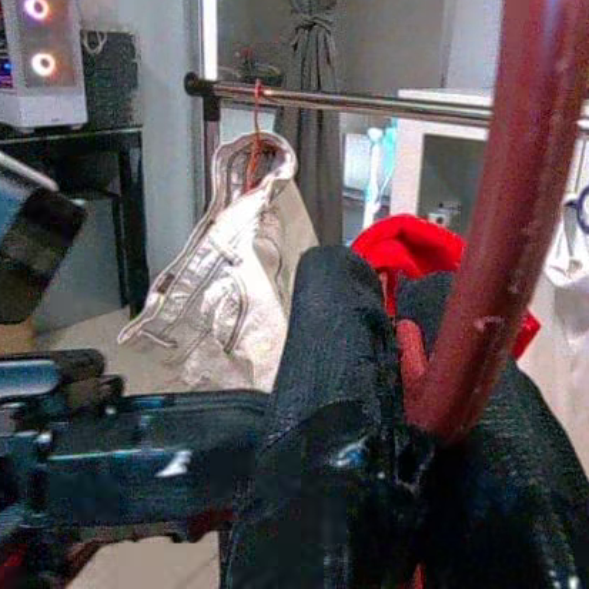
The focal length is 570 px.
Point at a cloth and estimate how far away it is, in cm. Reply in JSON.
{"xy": [214, 317], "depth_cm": 63.4}
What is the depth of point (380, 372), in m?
0.06
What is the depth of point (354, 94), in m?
0.62
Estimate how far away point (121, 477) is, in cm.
12.1
